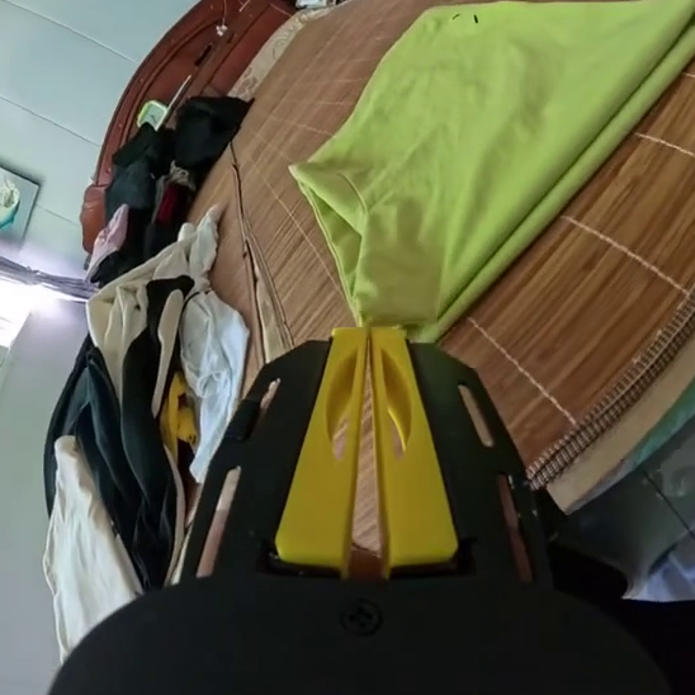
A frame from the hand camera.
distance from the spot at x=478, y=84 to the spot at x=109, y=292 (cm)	72.4
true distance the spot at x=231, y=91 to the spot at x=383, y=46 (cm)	156.6
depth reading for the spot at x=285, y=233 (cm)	48.5
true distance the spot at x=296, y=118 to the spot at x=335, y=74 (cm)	13.5
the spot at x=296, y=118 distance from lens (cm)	71.3
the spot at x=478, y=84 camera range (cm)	25.7
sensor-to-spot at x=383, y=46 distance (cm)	51.2
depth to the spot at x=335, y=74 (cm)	64.4
